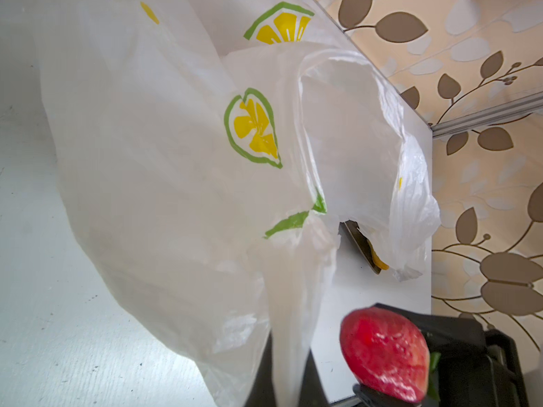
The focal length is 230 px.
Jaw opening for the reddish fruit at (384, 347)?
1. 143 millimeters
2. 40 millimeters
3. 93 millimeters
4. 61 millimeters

4. 61 millimeters

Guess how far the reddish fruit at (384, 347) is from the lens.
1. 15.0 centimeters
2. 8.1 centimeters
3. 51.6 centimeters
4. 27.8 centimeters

1. 15.0 centimeters

